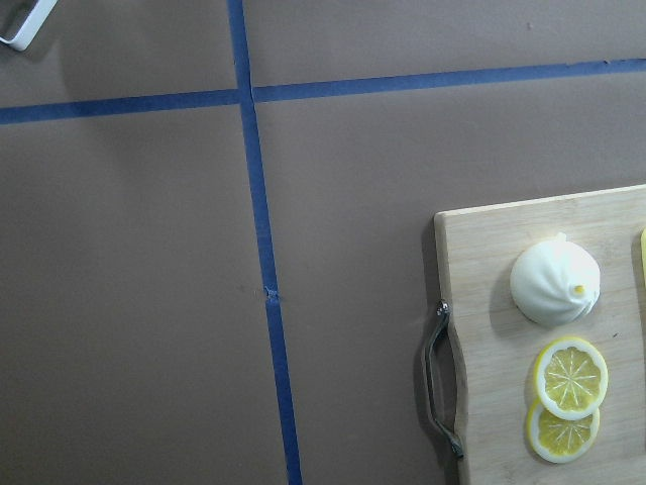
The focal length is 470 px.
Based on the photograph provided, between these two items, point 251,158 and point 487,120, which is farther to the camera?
point 487,120

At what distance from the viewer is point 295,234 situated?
322 millimetres

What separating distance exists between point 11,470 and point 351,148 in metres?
0.31

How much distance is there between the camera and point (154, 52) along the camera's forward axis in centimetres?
30.1

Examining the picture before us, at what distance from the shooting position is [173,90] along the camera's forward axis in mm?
304

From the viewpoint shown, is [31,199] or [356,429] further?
[356,429]

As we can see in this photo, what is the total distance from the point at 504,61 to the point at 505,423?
0.26 m

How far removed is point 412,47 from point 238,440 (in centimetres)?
29.7

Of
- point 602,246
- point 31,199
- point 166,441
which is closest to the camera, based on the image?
point 31,199

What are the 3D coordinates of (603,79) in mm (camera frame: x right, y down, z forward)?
(208, -123, 348)

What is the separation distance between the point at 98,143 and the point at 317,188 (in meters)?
0.14

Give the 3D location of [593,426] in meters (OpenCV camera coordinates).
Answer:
(0.199, 0.134, 0.345)

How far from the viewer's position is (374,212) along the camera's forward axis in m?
0.33

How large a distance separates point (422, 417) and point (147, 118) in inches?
11.10

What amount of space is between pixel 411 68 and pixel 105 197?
0.22 metres

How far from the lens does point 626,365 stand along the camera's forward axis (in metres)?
0.35

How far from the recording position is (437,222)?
1.077ft

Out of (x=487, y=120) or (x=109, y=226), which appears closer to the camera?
(x=109, y=226)

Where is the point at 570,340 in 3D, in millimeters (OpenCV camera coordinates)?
(178, 68, 338)

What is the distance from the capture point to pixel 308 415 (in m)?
0.33

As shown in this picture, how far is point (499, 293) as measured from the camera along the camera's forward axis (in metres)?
0.33

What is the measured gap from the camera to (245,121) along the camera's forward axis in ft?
1.02

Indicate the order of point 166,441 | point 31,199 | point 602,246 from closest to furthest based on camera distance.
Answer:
point 31,199 < point 166,441 < point 602,246
